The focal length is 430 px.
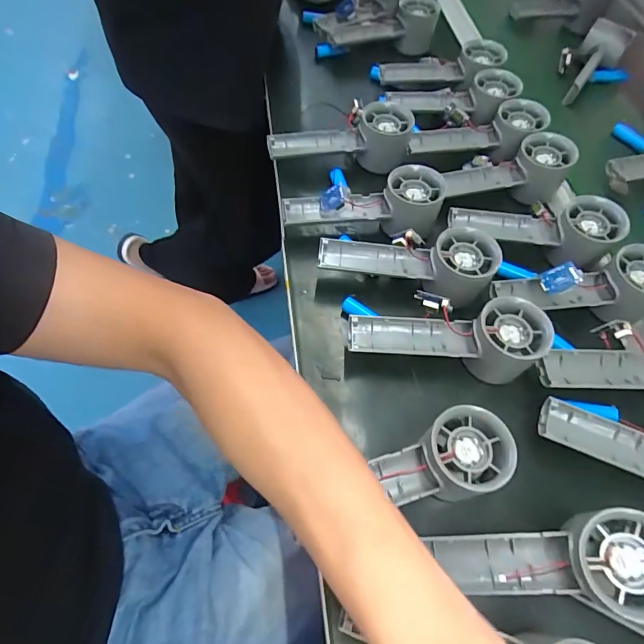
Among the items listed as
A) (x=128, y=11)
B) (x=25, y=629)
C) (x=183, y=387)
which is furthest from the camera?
(x=128, y=11)

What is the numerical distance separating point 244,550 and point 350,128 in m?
0.465

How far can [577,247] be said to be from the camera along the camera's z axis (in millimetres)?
405

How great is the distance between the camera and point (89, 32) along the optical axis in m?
1.356

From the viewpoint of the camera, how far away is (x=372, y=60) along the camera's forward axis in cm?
57.4

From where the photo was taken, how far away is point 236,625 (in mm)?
398

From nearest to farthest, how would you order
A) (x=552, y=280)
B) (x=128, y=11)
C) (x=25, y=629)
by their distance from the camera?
(x=25, y=629), (x=552, y=280), (x=128, y=11)

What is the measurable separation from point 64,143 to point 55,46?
315 mm

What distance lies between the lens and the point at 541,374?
0.355 meters

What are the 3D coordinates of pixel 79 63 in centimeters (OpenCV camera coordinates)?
(-81.5, -86.9, 144.5)

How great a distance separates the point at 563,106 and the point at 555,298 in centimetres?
35.0

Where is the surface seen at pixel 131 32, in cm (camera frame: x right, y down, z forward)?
(-23.9, -36.4, 54.0)

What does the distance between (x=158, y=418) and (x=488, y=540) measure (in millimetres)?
381

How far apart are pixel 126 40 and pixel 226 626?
684 mm

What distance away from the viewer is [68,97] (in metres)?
1.536

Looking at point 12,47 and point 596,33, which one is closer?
point 596,33

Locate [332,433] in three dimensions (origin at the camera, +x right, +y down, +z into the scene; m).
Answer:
(0.006, 0.062, 0.237)

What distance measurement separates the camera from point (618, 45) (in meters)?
0.586

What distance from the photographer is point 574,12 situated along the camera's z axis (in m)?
0.675

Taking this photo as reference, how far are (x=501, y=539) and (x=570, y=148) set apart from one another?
391 mm

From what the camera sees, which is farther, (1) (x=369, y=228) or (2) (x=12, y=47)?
(2) (x=12, y=47)

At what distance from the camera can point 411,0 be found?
0.579 metres

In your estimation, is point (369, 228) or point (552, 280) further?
point (369, 228)
